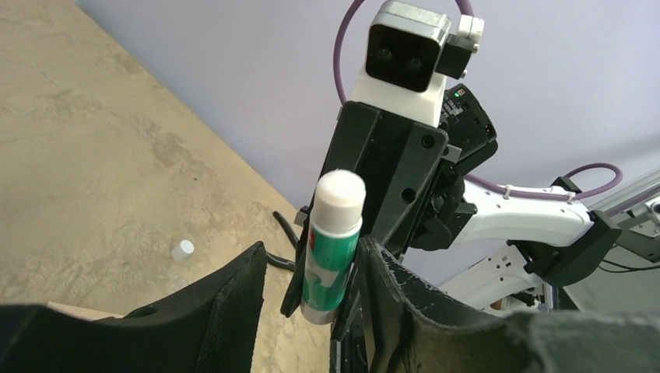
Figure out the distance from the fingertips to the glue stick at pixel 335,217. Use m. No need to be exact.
0.04 m
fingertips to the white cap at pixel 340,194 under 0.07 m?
yes
